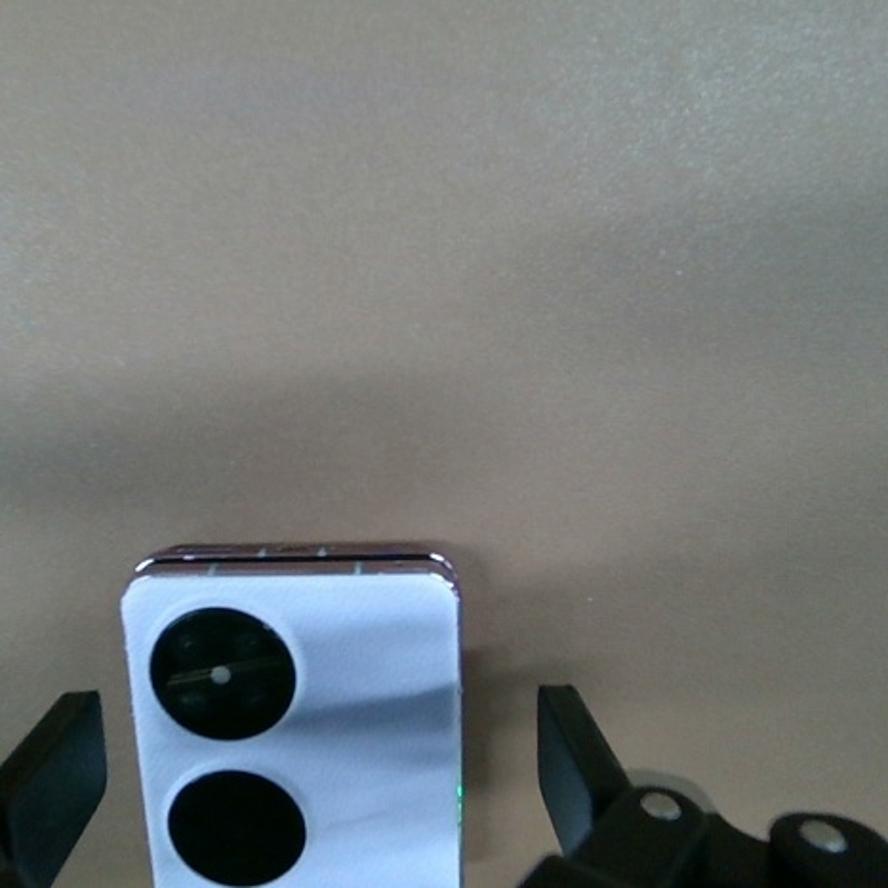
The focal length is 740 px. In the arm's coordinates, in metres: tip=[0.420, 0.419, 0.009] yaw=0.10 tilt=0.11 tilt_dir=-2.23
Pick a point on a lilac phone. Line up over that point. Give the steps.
Lilac phone: pixel (300, 631)
Spot straight below the gripper: (322, 702)
Error right in the image ≈ -0.003 m
Error up in the image ≈ 0.020 m
Image right, in the arm's axes = (cos(yaw), sin(yaw)) = (cos(0.10), sin(0.10)) = (0.995, 0.100)
Image up, in the arm's axes = (-sin(yaw), cos(yaw)) = (-0.100, 0.995)
Move = error right × image right + error up × image up = -0.003 × (0.995, 0.100) + 0.020 × (-0.100, 0.995) = (-0.005, 0.020) m
Goal = tip + move = (0.420, 0.419) + (-0.005, 0.020) = (0.415, 0.439) m
Distance to move = √((-0.005)² + 0.020²) = 0.021 m
Already lined up (within 0.02 m)? 0.021 ≥ 0.02, so no
